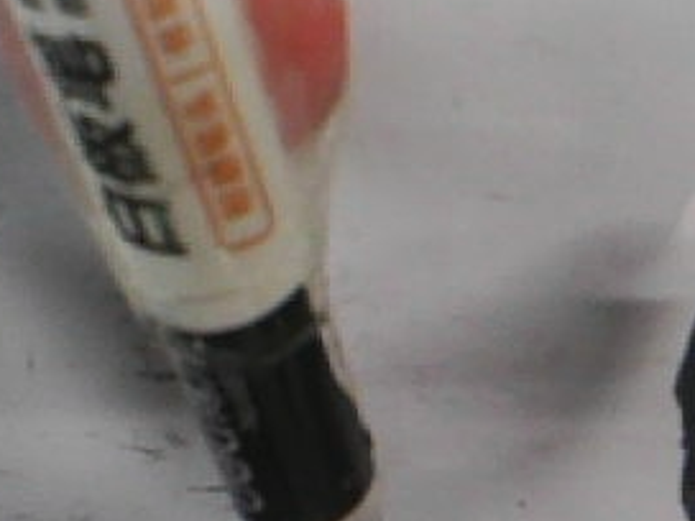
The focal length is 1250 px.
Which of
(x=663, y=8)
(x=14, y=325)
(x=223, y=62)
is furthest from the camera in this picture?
(x=14, y=325)

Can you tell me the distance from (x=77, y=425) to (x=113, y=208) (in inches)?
2.34

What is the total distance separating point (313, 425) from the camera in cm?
11.3

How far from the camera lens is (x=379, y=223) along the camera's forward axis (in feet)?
0.432

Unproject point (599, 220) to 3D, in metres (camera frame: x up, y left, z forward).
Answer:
(0.004, -0.026, 0.132)

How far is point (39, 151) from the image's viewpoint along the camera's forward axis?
4.87 inches

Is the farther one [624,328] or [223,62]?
[624,328]

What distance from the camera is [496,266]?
13.6 cm

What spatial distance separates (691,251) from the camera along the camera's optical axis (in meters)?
0.135

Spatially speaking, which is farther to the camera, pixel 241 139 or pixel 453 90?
pixel 453 90

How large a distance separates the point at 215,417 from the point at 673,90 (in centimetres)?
5.3

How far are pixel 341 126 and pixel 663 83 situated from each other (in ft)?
0.102

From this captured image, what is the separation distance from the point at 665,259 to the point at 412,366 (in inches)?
1.20

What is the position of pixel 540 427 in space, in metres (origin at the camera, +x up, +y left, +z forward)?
(-0.019, -0.023, 0.152)

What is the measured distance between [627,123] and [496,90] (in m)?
0.014

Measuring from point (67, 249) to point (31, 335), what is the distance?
0.045 ft

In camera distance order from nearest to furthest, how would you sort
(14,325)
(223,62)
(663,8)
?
(223,62) < (663,8) < (14,325)

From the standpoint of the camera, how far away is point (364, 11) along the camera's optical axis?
0.375 ft

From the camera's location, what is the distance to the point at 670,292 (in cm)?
13.9

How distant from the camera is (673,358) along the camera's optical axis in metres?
0.145

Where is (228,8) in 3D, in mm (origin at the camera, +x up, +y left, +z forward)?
(18, 9, 91)

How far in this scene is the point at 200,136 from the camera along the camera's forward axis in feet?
0.302

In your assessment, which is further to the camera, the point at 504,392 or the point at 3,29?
the point at 504,392
